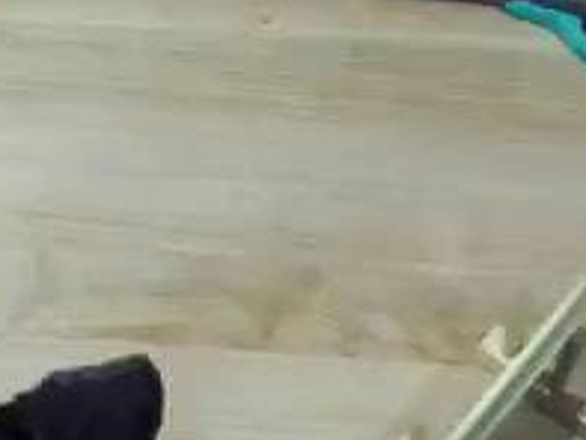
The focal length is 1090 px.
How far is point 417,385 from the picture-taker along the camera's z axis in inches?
19.11

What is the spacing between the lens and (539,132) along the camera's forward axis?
0.549m

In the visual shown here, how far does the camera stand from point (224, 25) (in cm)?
60.2

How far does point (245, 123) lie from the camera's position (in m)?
0.568

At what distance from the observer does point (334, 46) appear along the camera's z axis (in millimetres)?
588

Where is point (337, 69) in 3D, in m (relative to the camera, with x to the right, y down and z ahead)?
(0.025, -0.079, 0.580)

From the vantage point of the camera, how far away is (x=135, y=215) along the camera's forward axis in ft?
1.790

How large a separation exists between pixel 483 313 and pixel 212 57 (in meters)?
0.205

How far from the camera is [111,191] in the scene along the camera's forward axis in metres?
0.554

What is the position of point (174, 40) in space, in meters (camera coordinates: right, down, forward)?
(-0.062, -0.095, 0.600)

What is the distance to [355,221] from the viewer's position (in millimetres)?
532

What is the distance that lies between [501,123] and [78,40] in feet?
0.756

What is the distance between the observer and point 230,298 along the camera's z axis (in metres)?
0.517

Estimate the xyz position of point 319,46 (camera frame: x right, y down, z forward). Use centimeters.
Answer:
(1.6, -9.2, 58.9)
